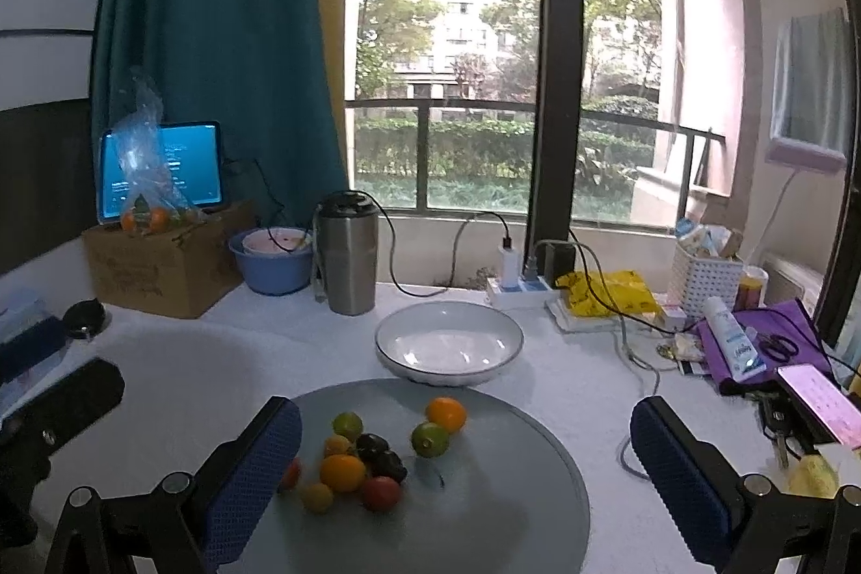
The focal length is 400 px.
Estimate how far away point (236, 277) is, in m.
0.62
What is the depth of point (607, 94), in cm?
191.7
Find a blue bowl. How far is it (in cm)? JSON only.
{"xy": [274, 275], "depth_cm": 57.0}
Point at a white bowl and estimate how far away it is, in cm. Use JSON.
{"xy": [439, 342], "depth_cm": 50.4}
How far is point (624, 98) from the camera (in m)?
1.92
